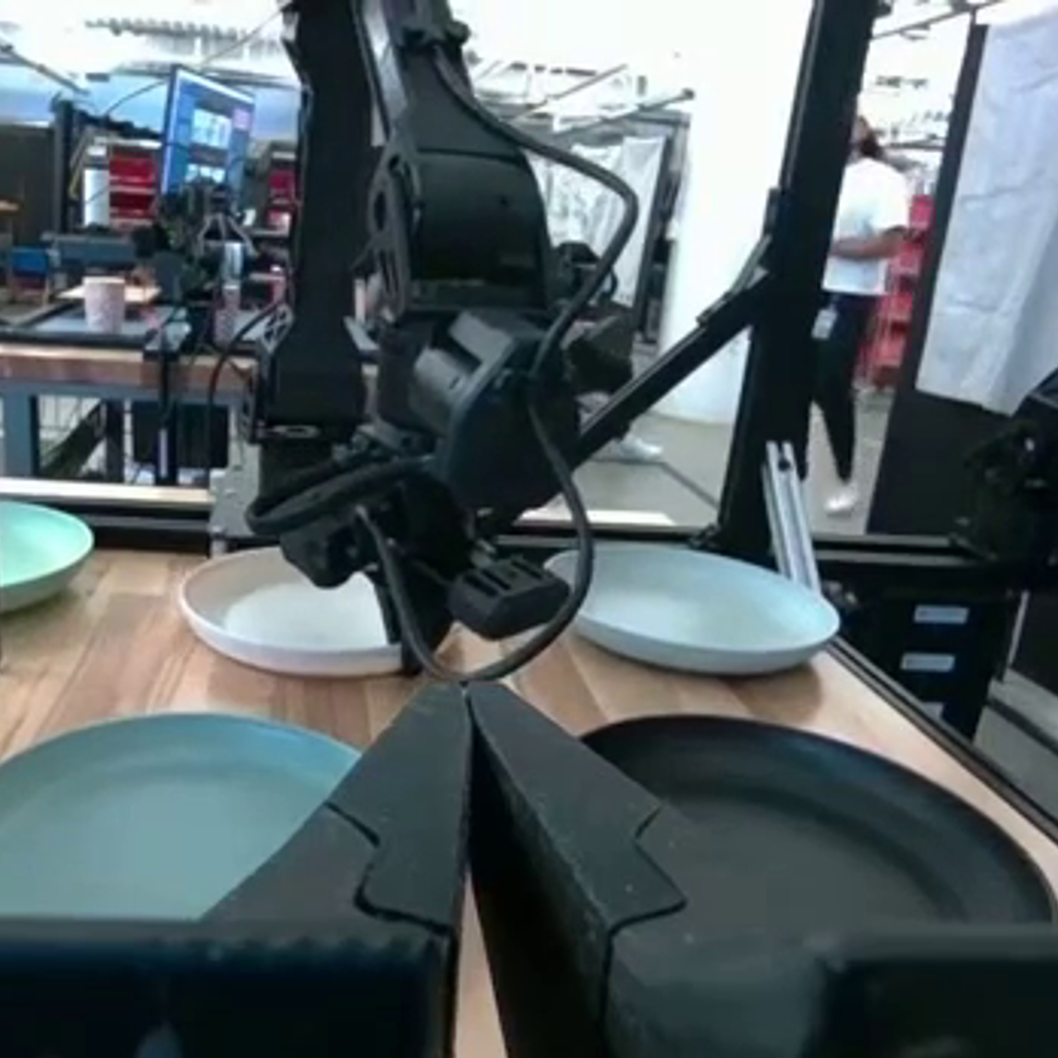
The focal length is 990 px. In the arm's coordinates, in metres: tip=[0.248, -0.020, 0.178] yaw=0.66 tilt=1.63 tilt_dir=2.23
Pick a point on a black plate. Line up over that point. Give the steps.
Black plate: at (846, 846)
Spot straight below the gripper: below the image
Offset right in the image ≈ 0.205 m
Offset up in the image ≈ 0.280 m
Image right, in the arm's axes = (cos(yaw), sin(yaw)) = (cos(0.66), sin(0.66)) = (0.790, 0.613)
Image up, in the arm's axes = (-sin(yaw), cos(yaw)) = (-0.613, 0.790)
Move = offset right × image right + offset up × image up = 0.205 × (0.790, 0.613) + 0.280 × (-0.613, 0.790) = (-0.010, 0.347) m
New position = tip + move = (0.248, -0.020) + (-0.010, 0.347) = (0.238, 0.327) m
Length of the move = √((-0.010)² + 0.347²) = 0.347 m
Lined up already (within 0.02 m)? 0.347 ≥ 0.02, so no
